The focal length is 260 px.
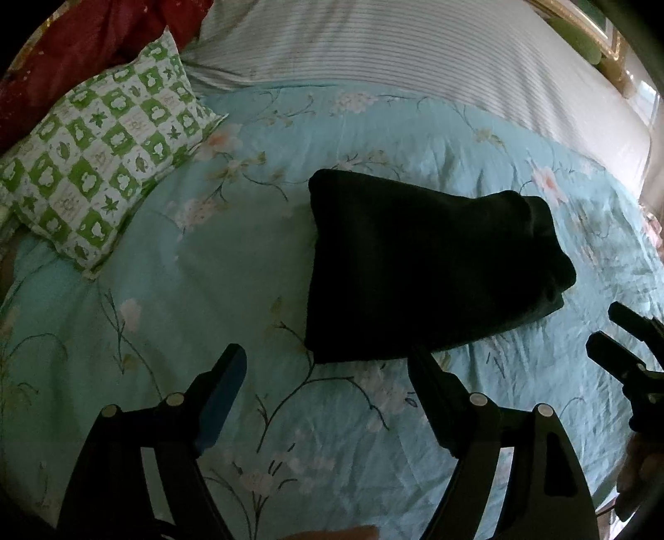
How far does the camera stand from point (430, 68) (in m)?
0.330

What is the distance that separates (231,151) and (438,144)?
301 millimetres

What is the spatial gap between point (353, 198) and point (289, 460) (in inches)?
8.90

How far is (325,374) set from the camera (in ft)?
0.623

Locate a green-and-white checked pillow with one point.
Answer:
(103, 153)

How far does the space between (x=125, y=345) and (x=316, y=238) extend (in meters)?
0.218

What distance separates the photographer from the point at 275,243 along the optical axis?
0.249 m

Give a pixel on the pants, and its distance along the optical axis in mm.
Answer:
(427, 270), 198 mm

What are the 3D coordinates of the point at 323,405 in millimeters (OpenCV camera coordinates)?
(-4, 98, 178)

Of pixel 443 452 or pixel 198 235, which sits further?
pixel 198 235

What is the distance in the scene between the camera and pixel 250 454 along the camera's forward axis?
0.154m

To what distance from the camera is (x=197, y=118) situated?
0.314m

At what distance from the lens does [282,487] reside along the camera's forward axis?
0.142 meters

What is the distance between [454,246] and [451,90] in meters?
0.393

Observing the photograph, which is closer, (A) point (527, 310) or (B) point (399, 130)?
(A) point (527, 310)

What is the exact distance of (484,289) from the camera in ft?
0.621

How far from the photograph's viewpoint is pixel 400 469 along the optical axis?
151mm

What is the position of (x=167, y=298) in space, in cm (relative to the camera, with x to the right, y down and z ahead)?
(-15.3, 2.1, 21.0)

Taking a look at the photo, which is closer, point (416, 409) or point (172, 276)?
point (416, 409)
